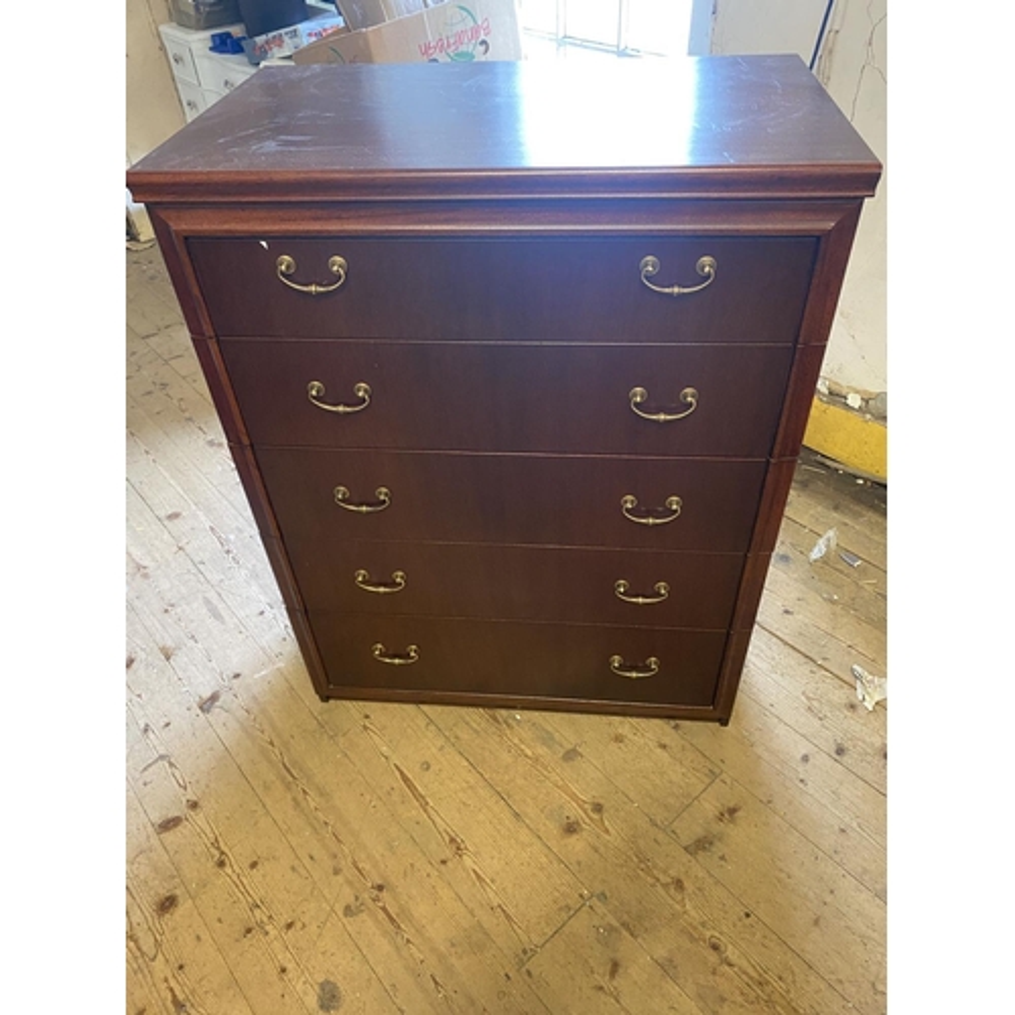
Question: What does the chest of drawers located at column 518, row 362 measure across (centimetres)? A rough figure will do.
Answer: 92 centimetres

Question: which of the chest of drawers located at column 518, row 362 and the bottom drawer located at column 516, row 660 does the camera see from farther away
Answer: the bottom drawer

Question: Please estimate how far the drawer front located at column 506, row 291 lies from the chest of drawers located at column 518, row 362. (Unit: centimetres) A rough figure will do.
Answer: 10 centimetres

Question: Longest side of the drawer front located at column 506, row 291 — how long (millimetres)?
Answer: 758 millimetres

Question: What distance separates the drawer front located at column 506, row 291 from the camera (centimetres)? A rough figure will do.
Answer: 126 centimetres

